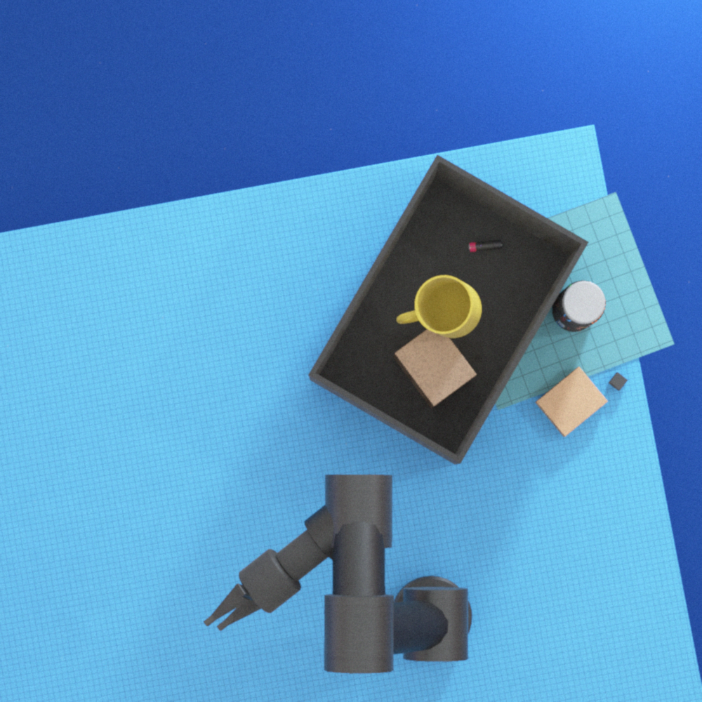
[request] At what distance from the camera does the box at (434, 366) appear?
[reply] Maybe 10.6 ft.
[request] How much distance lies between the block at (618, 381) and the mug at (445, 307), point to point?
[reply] Looks like 1.0 ft.
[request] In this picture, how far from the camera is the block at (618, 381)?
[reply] The camera is 10.9 ft from the block at (618, 381).
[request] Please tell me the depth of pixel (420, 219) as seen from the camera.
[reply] About 11.0 ft.
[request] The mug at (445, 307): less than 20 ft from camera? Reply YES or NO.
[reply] YES
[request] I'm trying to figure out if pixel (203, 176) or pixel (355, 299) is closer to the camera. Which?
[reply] Pixel (355, 299) is in front.
